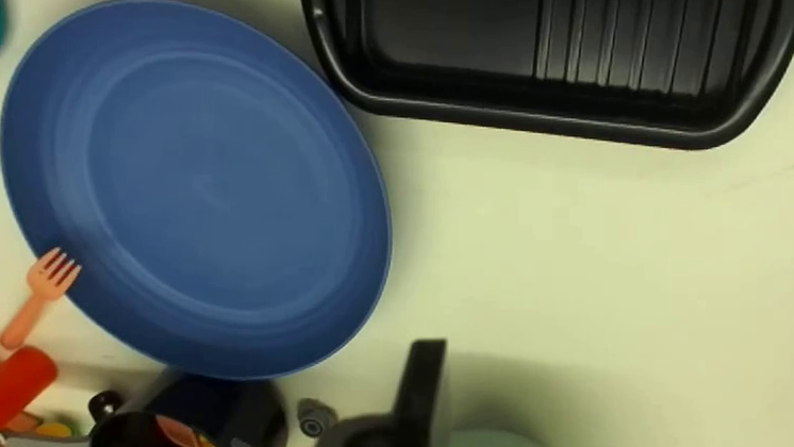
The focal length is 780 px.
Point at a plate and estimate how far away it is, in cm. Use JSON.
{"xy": [191, 168], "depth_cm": 49.8}
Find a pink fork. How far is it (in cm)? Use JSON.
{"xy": [54, 272], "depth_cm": 51.5}
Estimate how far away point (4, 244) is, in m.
0.56
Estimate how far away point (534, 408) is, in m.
0.55
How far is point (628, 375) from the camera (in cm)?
52.7
